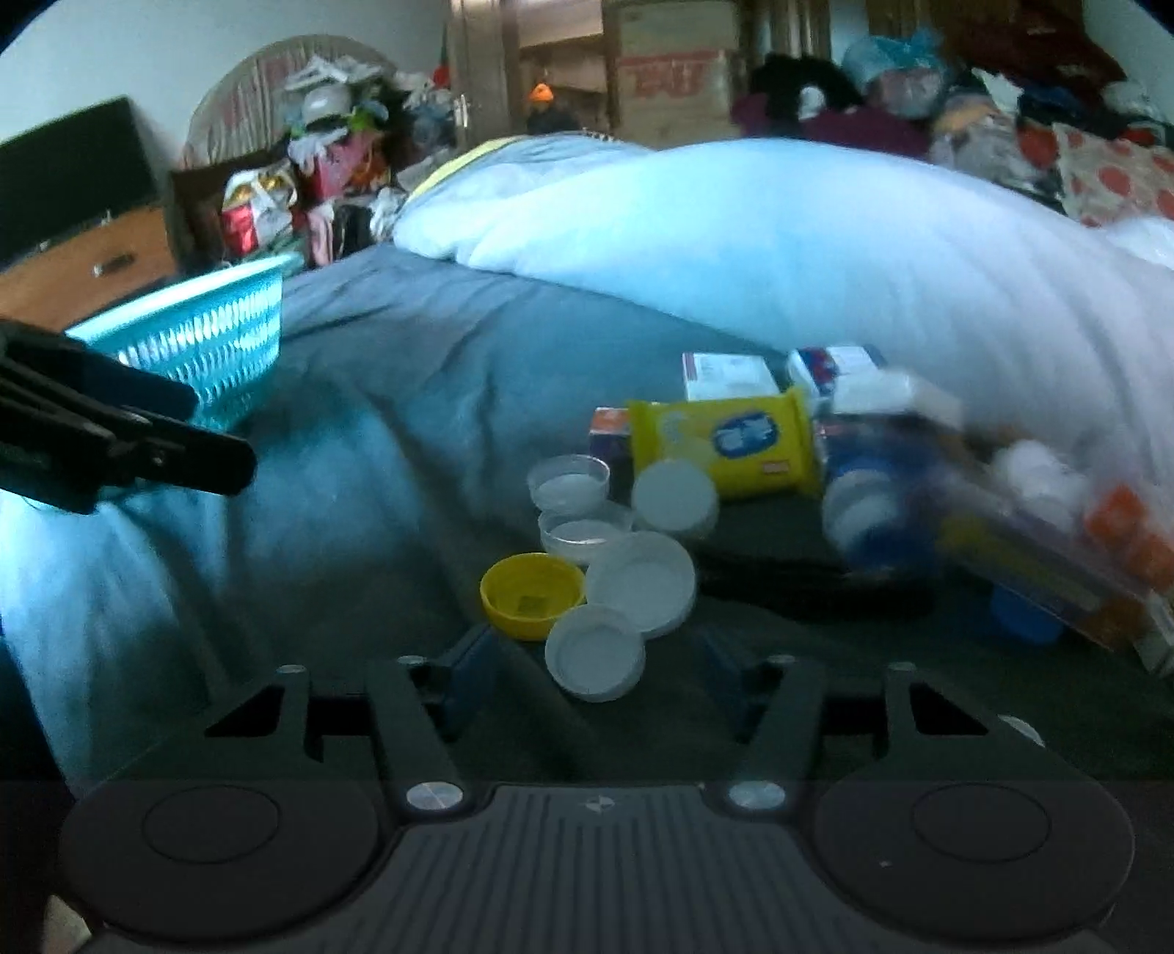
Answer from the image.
### how wide the round white cap at (593,647) is?
Approximately 0.033 m.

### Of the two, the glossy perforated plastic basket and the round white cap at (593,647), which one is farther back?
The glossy perforated plastic basket is further.

